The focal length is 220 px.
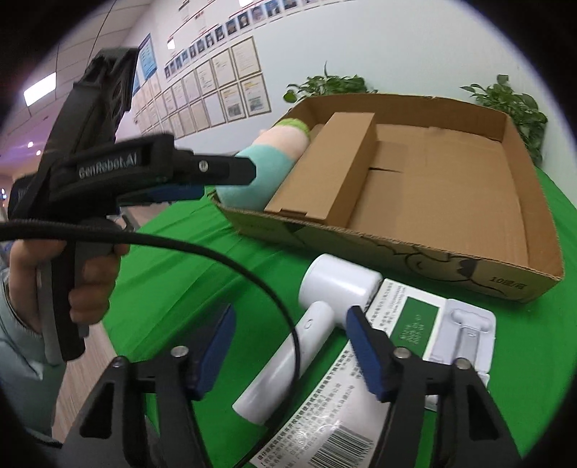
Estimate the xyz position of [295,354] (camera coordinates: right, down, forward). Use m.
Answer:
(0.005, 0.078, 0.150)

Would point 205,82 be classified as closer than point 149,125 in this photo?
Yes

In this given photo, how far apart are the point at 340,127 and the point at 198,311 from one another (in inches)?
13.59

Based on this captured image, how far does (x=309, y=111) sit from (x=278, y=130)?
212mm

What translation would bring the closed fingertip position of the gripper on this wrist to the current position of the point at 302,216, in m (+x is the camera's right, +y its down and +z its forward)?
(0.013, -0.071, 0.103)

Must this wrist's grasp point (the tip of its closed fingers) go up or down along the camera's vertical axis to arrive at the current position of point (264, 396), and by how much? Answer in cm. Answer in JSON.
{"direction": "down", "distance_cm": 7.0}

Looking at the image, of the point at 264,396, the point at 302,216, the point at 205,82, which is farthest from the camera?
the point at 205,82

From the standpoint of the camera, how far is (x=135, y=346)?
9.30 inches

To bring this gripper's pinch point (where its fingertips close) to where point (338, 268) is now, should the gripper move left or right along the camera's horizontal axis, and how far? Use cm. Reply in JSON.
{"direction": "right", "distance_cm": 4.0}

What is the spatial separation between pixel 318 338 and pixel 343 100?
0.461 m

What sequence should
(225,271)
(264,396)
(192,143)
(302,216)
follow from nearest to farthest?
(264,396)
(302,216)
(225,271)
(192,143)

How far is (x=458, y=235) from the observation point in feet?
0.704

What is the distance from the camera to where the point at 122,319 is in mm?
276

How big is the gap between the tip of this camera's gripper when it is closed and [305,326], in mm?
47

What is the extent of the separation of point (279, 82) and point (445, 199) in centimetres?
143.6

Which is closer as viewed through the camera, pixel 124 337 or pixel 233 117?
pixel 124 337

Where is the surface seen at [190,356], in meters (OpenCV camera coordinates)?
(-0.040, 0.043, 0.075)

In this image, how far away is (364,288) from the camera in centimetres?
16.5

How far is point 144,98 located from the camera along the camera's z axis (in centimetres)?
193.7

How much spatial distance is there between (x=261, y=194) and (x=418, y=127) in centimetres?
35.8

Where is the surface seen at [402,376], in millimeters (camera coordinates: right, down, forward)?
(41, 46, 63)

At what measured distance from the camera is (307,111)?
431mm

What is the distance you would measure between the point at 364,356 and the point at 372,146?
1.111ft

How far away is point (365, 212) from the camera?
28.6 cm

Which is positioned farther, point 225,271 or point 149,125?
point 149,125

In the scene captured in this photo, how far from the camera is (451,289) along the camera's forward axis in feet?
0.592

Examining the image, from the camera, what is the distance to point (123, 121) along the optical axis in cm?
251.3
